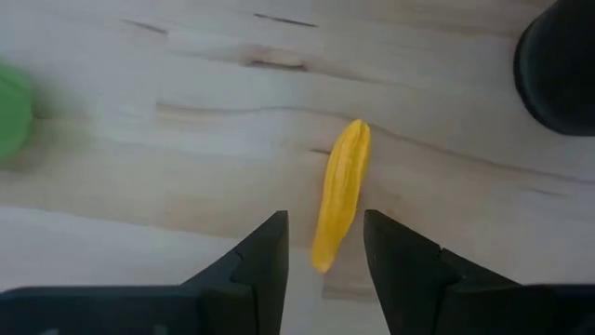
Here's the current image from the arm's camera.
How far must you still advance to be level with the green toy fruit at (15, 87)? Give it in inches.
0.7 in
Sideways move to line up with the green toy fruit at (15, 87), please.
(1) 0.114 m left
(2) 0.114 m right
(1)
